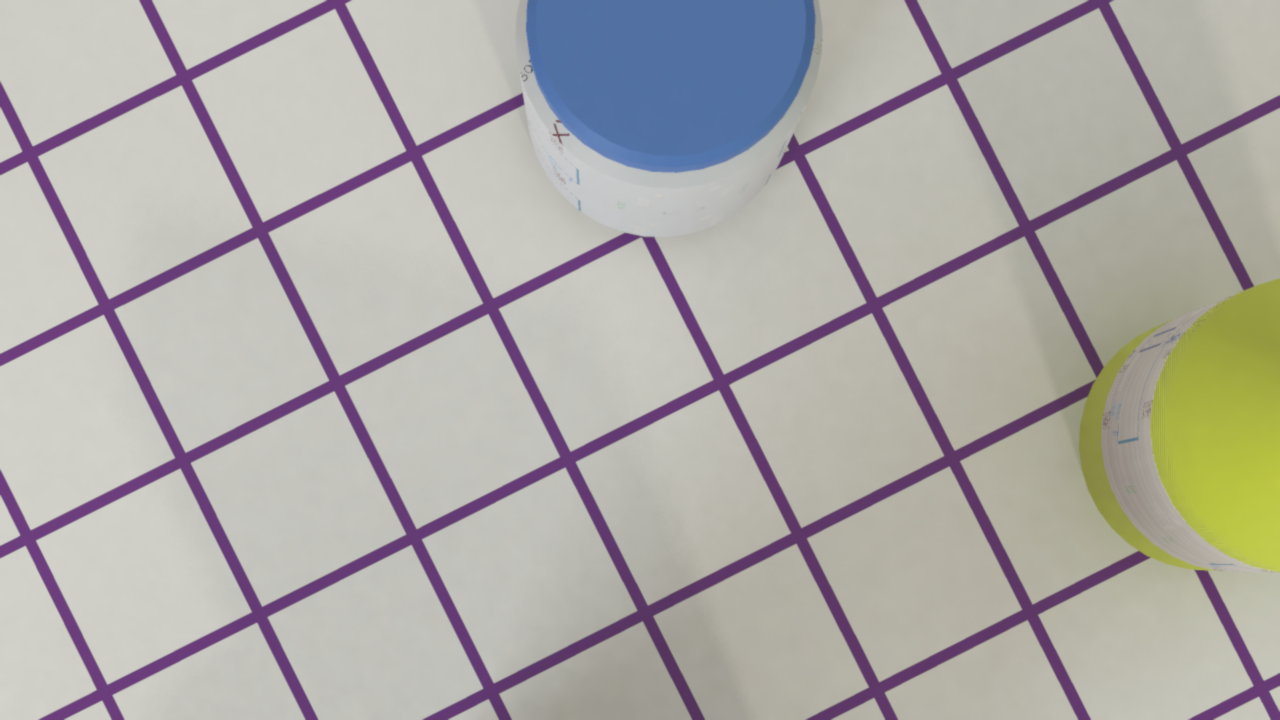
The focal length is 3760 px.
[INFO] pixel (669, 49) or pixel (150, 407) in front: Pixel (669, 49)
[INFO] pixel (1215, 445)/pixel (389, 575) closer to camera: Pixel (1215, 445)
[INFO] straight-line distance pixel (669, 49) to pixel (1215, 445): 133 mm
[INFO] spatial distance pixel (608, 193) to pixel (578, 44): 63 mm
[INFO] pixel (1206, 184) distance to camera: 891 mm
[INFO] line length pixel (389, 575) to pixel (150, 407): 69 mm
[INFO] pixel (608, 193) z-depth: 802 mm
